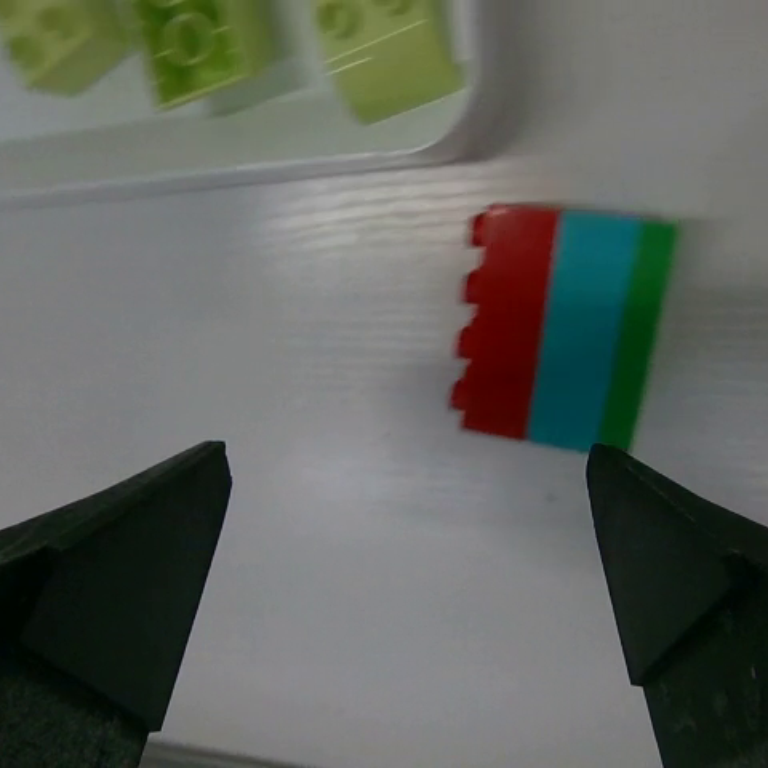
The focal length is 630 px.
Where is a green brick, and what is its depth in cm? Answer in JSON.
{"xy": [389, 63], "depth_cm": 16.9}
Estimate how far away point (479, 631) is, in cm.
23.3
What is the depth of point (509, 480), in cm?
21.4
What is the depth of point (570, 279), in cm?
16.0
